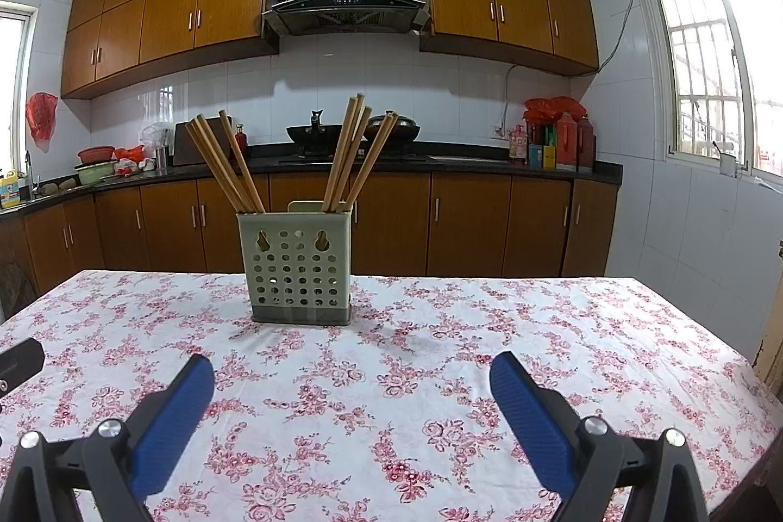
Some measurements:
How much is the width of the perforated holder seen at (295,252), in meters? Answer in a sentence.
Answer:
To fit around the perforated holder seen at (295,252), the fingers should spread 0.130 m.
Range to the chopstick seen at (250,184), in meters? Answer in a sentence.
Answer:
The chopstick seen at (250,184) has a depth from the camera of 0.346 m.
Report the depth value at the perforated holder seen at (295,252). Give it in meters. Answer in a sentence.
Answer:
The camera is separated from the perforated holder seen at (295,252) by 0.385 m.
